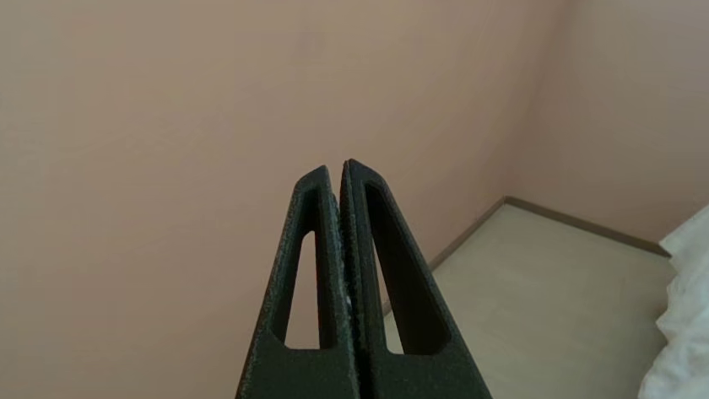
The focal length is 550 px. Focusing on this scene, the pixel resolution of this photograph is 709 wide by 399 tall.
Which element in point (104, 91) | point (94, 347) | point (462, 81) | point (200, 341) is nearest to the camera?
point (104, 91)

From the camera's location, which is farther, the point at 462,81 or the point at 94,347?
the point at 462,81

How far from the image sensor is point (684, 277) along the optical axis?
1.435 metres

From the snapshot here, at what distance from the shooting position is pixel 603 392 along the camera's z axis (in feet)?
4.980

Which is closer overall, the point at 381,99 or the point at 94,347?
the point at 94,347

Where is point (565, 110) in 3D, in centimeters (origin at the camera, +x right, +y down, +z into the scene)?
(91.9, -38.9, 253.2)

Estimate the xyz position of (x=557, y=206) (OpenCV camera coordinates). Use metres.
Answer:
(0.937, 0.033, 2.683)

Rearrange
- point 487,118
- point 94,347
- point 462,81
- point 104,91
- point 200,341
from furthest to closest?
point 487,118 > point 462,81 > point 200,341 > point 94,347 > point 104,91

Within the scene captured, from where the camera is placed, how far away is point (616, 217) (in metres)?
2.586

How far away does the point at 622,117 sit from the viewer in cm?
244.5

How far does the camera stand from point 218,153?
0.709 metres

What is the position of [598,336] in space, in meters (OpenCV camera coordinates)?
(0.749, 0.424, 1.781)

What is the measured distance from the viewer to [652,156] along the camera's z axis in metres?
2.446

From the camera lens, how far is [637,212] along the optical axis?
8.345 ft

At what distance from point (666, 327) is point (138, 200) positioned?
1.089 m

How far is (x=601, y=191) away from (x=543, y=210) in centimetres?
25.8

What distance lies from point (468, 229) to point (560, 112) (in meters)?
0.741

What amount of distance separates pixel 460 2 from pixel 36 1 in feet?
3.440

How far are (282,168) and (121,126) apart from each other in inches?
13.13

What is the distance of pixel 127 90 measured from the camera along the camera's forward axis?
0.544 m

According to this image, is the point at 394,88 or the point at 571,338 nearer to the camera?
the point at 394,88

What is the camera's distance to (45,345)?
55.7cm

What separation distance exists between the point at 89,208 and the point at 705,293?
117.2 centimetres
